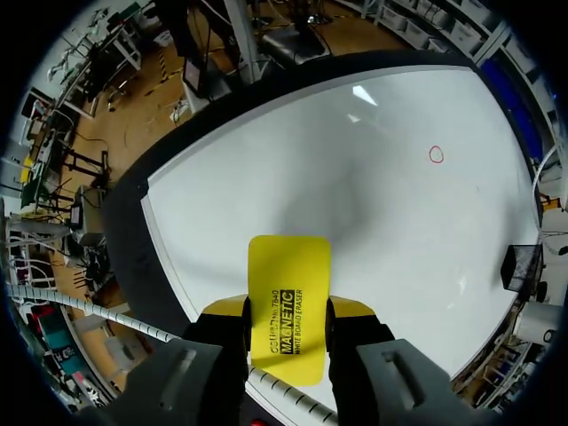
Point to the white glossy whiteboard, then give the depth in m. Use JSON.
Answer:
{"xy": [354, 178], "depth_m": 0.189}

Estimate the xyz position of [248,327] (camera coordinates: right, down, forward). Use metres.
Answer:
(-0.021, 0.058, 0.084)

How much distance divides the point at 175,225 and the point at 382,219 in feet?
0.780

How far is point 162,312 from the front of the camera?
189 millimetres

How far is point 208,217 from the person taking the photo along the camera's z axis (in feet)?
0.635

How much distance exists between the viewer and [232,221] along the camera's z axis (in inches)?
7.55

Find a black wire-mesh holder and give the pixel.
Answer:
[524, 264]

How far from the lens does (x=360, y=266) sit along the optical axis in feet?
0.594

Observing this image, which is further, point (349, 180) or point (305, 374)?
point (349, 180)

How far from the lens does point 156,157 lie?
209 millimetres

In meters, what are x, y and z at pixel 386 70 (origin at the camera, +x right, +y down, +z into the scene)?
(0.159, -0.237, 0.201)

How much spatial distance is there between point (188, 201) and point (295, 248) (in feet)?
0.520

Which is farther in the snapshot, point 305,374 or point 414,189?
point 414,189

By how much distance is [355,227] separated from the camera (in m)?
0.185

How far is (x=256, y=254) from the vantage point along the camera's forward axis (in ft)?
0.327

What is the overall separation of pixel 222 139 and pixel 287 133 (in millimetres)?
78

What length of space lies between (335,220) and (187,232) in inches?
6.47

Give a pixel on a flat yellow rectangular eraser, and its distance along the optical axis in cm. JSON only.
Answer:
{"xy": [288, 275], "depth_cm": 9.7}

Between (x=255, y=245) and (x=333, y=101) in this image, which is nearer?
(x=255, y=245)

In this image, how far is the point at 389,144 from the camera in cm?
19.1
